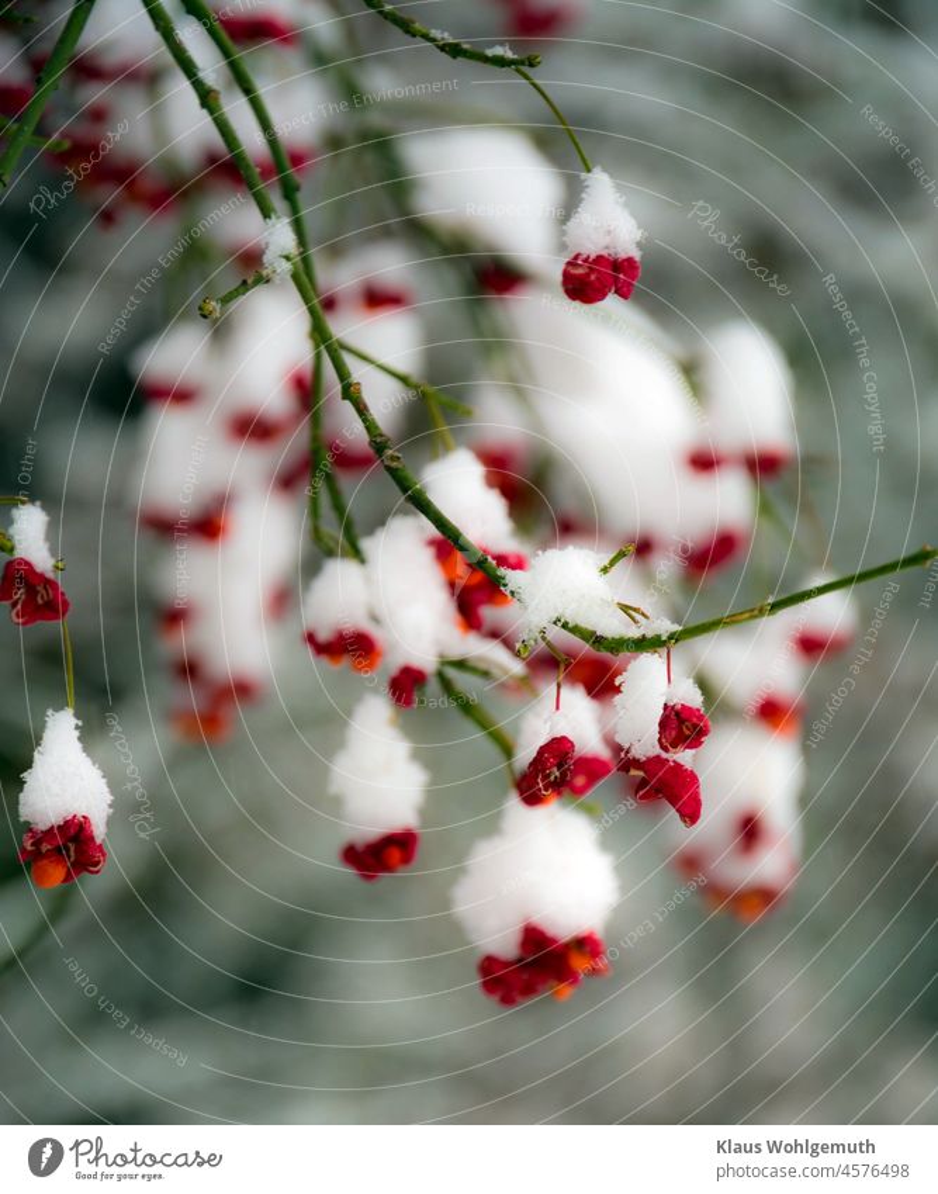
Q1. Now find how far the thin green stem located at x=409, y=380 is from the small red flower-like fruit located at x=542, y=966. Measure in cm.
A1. 7.0 cm

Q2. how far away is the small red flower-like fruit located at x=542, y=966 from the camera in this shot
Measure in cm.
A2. 18.7 cm

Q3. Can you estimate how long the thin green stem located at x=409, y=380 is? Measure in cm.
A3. 1.8 cm

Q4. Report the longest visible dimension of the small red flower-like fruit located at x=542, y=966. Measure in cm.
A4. 1.5 cm

